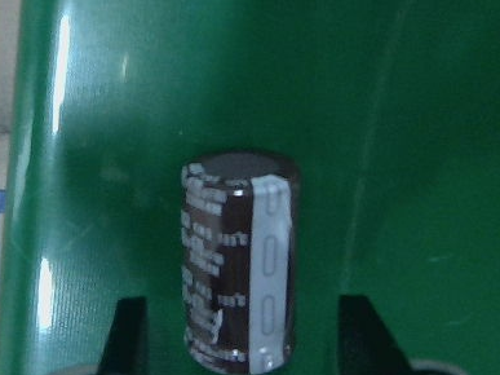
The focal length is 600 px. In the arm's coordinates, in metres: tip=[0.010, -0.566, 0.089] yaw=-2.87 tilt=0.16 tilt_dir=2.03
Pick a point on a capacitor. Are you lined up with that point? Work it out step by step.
Capacitor: pixel (240, 261)
Where the gripper would land: (240, 325)
Gap right in the image ≈ 0.000 m
Gap up in the image ≈ 0.020 m
Image right, in the arm's axes = (cos(yaw), sin(yaw)) = (cos(-2.87), sin(-2.87)) = (-0.963, -0.268)
Image up, in the arm's axes = (-sin(yaw), cos(yaw)) = (0.268, -0.963)
Move = gap right * image right + gap up * image up = 0.000 * (-0.963, -0.268) + 0.020 * (0.268, -0.963) = (0.005, -0.019) m
Goal = tip + move = (0.010, -0.566) + (0.005, -0.019) = (0.015, -0.585) m
Length of the move = sqrt(0.005^2 + (-0.019)^2) = 0.01965 m
Lined up (within 0.02 m)? 0.01965 < 0.02, so yes
